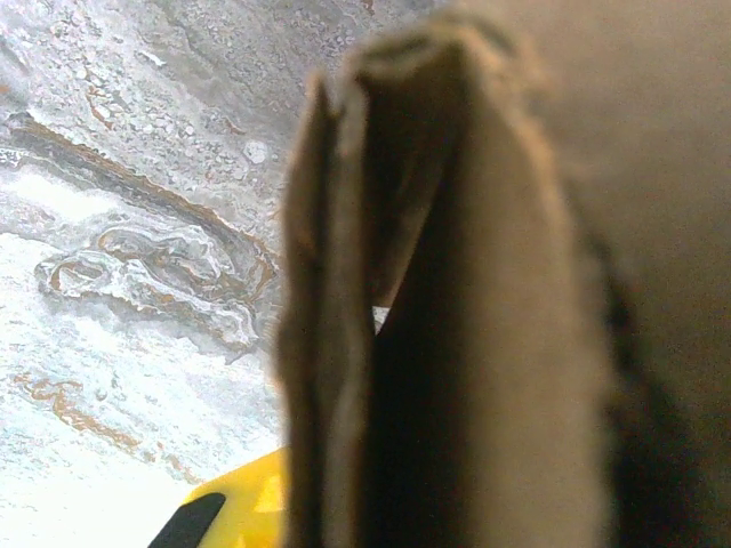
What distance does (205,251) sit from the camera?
216 mm

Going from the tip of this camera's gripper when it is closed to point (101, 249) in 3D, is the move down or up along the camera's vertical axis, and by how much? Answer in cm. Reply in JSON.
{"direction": "up", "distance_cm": 4.6}

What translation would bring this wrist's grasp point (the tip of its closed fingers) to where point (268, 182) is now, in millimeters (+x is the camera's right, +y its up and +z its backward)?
(-50, 79, -120)

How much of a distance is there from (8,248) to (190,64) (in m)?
0.107

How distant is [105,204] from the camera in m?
0.191

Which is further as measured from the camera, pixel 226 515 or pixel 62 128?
pixel 62 128

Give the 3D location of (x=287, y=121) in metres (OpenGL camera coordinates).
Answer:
(-0.038, 0.070, -0.205)

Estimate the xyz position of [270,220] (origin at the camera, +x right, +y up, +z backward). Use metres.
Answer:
(-0.050, 0.027, -0.221)

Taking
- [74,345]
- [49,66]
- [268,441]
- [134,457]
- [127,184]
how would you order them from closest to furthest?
[49,66] < [127,184] < [74,345] < [134,457] < [268,441]

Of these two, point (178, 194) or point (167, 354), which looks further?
point (167, 354)

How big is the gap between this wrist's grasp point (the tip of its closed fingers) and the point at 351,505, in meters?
0.034

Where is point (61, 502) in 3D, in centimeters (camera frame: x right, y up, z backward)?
(-17.1, -12.6, -24.4)

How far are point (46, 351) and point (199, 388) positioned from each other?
0.074 m

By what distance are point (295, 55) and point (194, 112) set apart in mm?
50

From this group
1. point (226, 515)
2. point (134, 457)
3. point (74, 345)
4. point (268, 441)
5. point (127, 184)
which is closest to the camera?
point (226, 515)

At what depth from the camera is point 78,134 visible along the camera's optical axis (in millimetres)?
177

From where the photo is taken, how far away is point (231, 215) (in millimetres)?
213

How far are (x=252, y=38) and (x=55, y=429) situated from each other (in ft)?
0.700

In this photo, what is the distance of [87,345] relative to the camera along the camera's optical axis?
0.214 m

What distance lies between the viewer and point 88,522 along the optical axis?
10.09 inches

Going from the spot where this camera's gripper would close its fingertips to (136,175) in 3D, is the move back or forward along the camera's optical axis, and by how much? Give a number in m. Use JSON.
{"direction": "forward", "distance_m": 0.098}

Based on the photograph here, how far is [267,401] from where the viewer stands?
26.8 cm

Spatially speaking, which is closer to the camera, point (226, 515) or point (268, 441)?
point (226, 515)

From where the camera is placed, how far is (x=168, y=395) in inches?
9.49

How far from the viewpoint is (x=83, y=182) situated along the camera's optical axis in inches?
7.26

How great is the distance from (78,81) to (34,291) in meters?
0.092

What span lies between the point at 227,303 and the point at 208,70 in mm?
110
